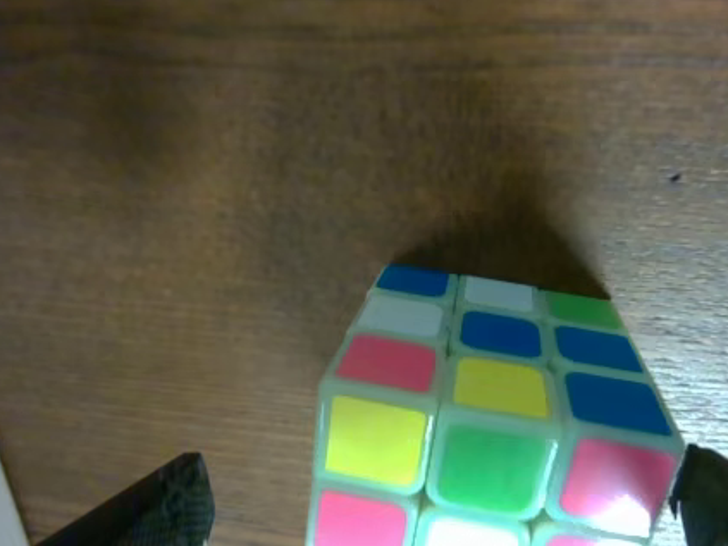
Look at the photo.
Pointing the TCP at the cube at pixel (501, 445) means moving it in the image up.
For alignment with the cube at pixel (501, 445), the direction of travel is right.
